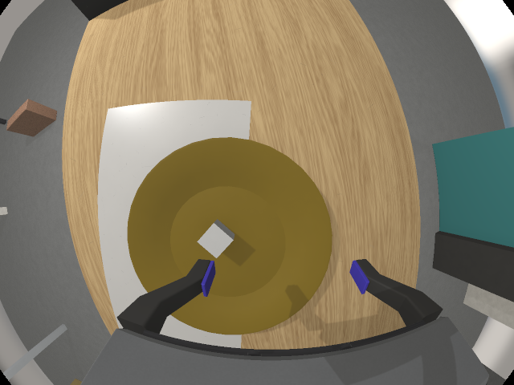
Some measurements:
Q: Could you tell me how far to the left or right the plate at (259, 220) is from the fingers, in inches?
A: 0.8 in left
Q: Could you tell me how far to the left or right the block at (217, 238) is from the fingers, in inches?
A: 2.4 in left
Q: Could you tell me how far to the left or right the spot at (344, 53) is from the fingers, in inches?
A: 4.2 in right
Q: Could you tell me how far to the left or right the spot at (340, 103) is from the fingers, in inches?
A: 3.3 in right
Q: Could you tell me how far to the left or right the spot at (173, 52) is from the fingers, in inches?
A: 5.5 in left
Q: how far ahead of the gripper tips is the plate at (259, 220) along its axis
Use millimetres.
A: 93 mm
